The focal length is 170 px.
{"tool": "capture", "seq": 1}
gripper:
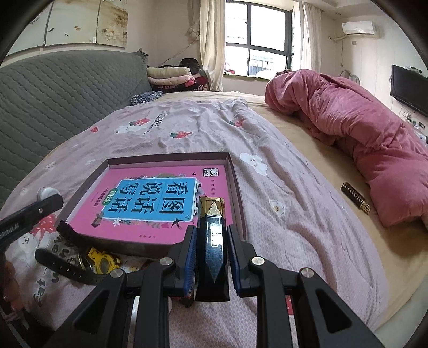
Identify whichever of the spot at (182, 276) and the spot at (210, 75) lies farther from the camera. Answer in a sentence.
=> Given the spot at (182, 276) and the spot at (210, 75), the farther one from the lens is the spot at (210, 75).
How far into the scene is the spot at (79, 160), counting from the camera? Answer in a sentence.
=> From where the picture was taken, the spot at (79, 160) is about 396 mm away.
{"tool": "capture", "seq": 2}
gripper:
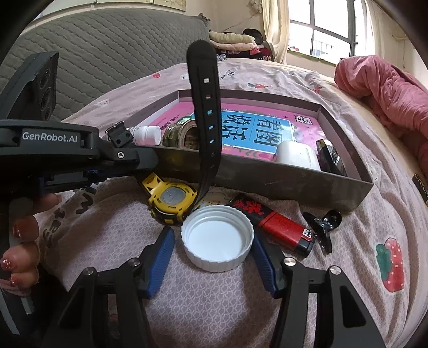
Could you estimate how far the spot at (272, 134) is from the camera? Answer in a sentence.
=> In this image, the depth of the spot at (272, 134) is roughly 205 mm.
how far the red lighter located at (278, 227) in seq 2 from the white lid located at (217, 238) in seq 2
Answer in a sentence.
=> Between the red lighter located at (278, 227) in seq 2 and the white lid located at (217, 238) in seq 2, the distance is 48 mm.
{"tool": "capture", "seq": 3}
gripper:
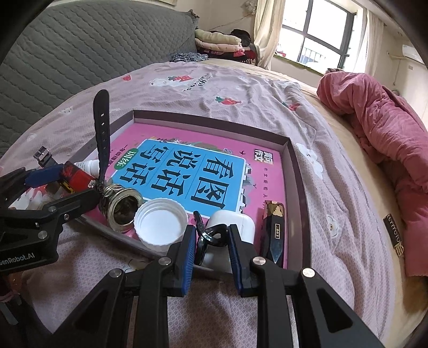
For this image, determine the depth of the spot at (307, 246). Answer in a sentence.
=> The estimated depth of the spot at (307, 246) from the camera is 123 mm.
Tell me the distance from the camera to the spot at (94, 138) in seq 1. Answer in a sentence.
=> Judging by eye, the spot at (94, 138) in seq 1 is 531 mm from the camera.
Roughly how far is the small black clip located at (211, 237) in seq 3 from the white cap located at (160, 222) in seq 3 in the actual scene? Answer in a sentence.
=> The small black clip located at (211, 237) in seq 3 and the white cap located at (160, 222) in seq 3 are 57 mm apart.
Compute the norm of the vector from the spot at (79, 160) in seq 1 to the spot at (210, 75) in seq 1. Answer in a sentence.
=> The real-world distance between the spot at (79, 160) in seq 1 and the spot at (210, 75) in seq 1 is approximately 2402 mm.
